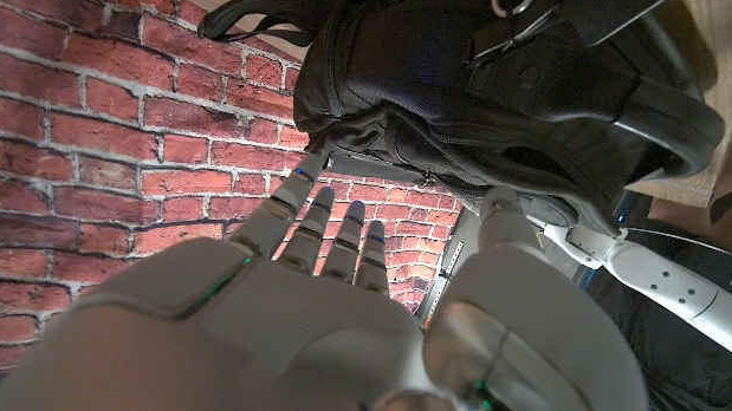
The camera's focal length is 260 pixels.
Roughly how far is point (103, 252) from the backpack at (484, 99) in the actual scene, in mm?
about 795 millimetres
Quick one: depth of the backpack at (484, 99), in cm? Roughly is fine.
about 16 centimetres
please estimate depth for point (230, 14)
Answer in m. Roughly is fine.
about 0.39 metres
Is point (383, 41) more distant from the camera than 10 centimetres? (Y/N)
Y
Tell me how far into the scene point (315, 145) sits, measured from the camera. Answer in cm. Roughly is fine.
about 42 centimetres
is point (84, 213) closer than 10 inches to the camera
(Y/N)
N
